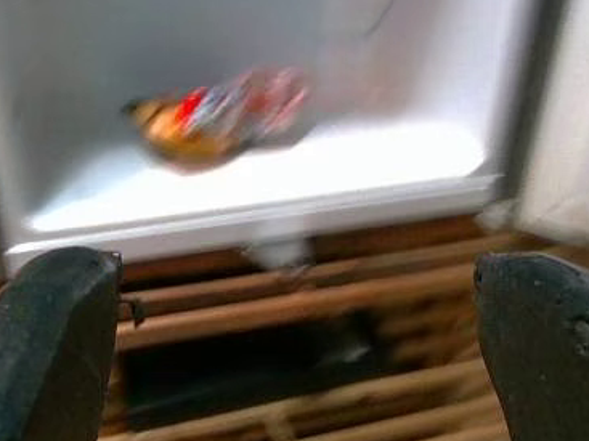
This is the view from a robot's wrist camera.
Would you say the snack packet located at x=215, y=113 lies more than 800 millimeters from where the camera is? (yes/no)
no
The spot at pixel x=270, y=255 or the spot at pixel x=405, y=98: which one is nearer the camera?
the spot at pixel x=270, y=255
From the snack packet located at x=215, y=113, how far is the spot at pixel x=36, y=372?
420 millimeters
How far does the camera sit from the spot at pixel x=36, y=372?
63 millimeters
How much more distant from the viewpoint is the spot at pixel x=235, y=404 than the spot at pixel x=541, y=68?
112 millimeters
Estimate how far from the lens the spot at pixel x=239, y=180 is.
474 millimeters
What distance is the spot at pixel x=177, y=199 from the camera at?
451 millimeters
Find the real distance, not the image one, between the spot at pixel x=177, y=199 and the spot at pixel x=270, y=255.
76 millimeters
